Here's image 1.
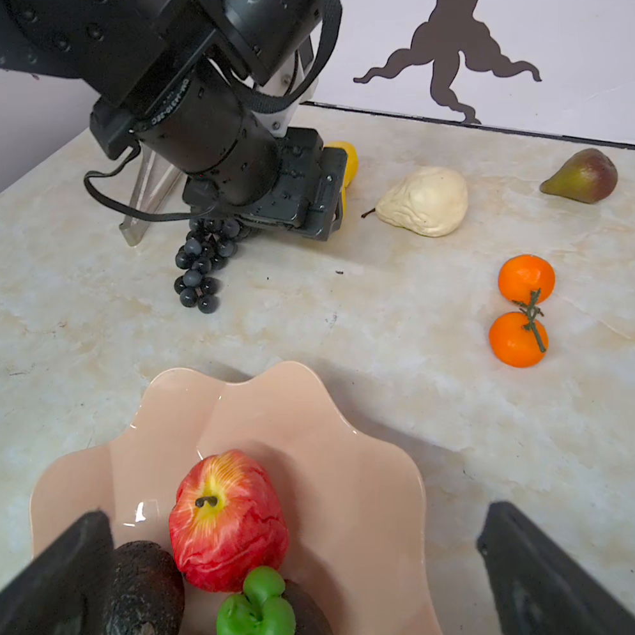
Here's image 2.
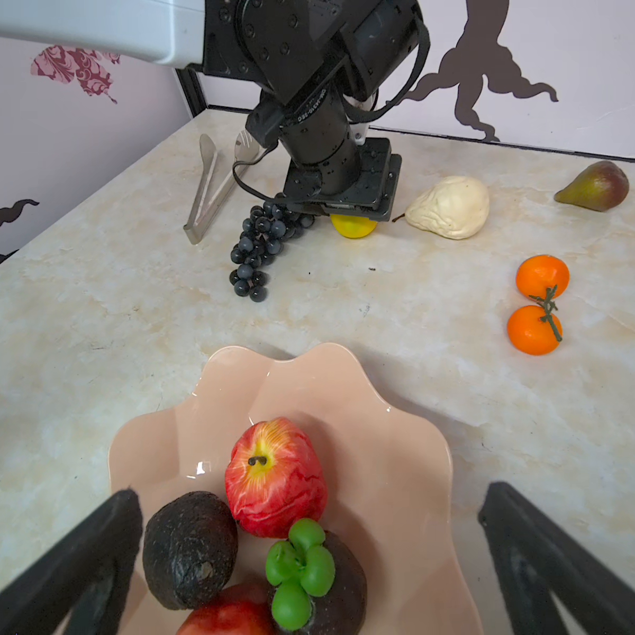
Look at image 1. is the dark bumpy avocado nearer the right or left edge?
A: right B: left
B

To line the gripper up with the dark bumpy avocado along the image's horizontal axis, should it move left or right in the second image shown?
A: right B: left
B

